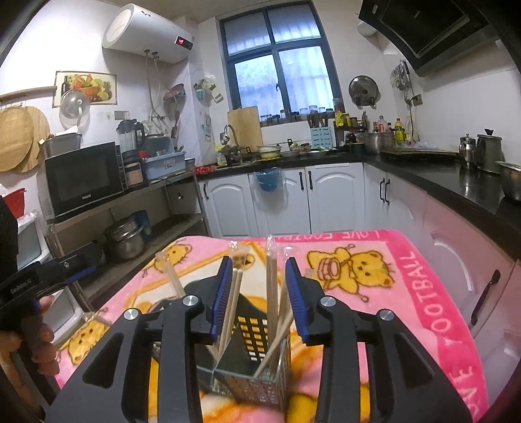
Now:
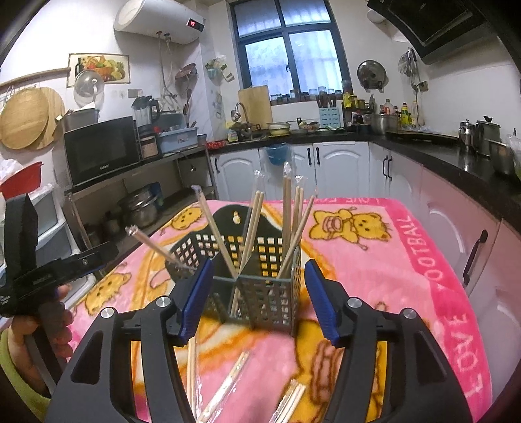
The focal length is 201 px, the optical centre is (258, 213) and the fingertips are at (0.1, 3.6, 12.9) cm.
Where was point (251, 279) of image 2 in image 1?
[231, 375]
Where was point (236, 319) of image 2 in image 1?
[220, 393]
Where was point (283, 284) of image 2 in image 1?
[268, 382]
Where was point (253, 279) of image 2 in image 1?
[232, 375]
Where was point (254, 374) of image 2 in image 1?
out of view
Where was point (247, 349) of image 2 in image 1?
[233, 422]
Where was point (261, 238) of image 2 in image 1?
[243, 318]
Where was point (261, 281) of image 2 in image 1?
[242, 378]
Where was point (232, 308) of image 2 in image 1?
[214, 385]
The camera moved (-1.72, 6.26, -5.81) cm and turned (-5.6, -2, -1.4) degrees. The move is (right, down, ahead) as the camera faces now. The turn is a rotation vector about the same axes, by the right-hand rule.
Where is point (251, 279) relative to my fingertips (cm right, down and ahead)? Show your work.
Match in image 1: (231, 375)
Lens distortion: too large to triangulate
Depth ≈ 21.1 cm
Right of the camera ≈ -0.8 cm
Down from the camera ≈ 7.2 cm
From the fingertips = (right, down, depth) - fingertips = (-0.8, 7.2, 21.1) - (0.1, 3.6, 12.9) = (-0.9, 3.6, 8.2) cm
If I closed now, would that point be between the fingertips? no
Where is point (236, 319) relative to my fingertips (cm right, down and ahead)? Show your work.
Match in image 1: (220, 393)
Lens distortion: too large to triangulate
Depth ≈ 26.1 cm
Right of the camera ≈ -3.2 cm
Down from the camera ≈ 15.4 cm
From the fingertips = (right, down, depth) - fingertips = (-3.2, 15.4, 26.1) - (0.1, 3.6, 12.9) = (-3.3, 11.8, 13.2) cm
If I closed now, would that point be between the fingertips? no
